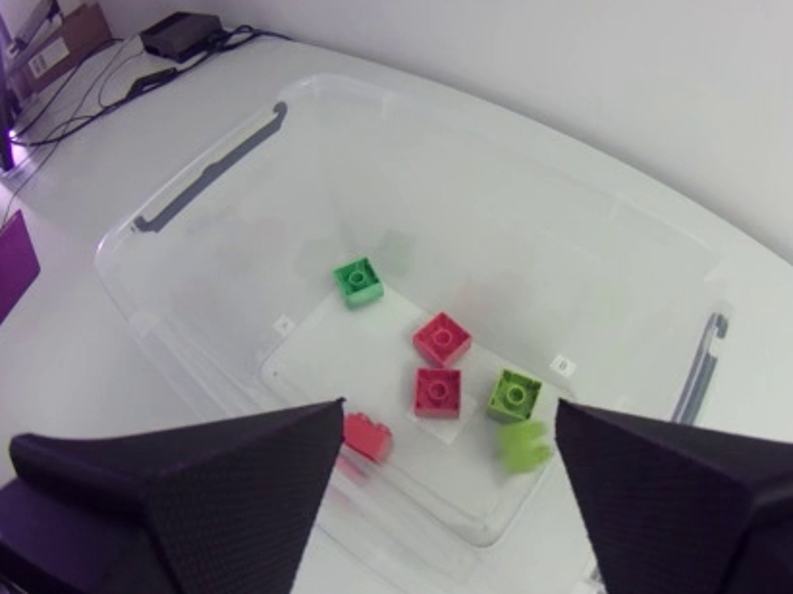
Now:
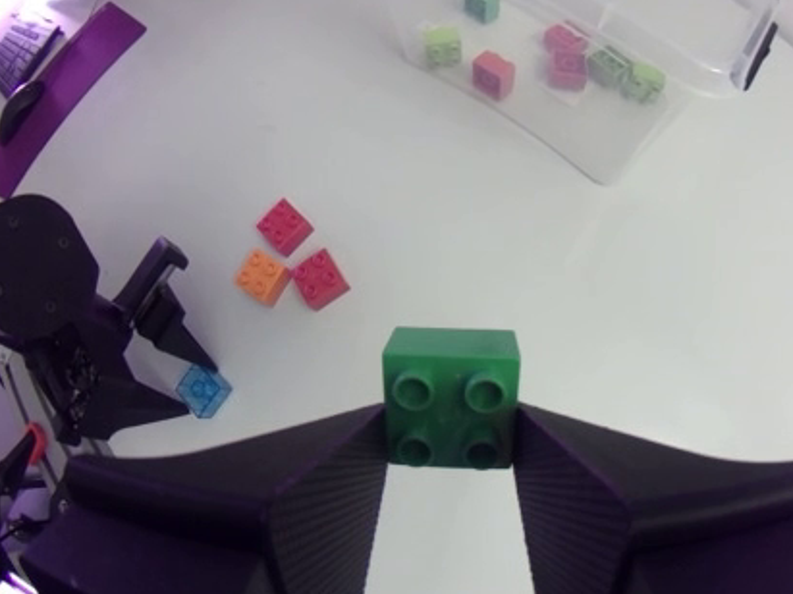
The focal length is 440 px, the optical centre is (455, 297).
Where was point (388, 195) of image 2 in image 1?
hidden
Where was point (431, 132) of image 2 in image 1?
hidden
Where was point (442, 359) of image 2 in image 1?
moved
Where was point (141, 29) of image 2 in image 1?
[37, 269]
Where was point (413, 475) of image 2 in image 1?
out of view
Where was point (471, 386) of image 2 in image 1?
moved
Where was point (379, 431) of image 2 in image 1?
on the gripper
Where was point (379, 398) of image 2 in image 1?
out of view
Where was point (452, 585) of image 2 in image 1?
out of view
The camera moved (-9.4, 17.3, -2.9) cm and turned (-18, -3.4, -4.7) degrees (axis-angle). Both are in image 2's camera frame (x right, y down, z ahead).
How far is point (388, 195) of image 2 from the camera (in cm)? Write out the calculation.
In image 1: hidden, so can't triangulate
Depth: about 33.5 cm
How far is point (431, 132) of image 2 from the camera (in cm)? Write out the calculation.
In image 1: hidden, so can't triangulate
Depth: about 34.8 cm
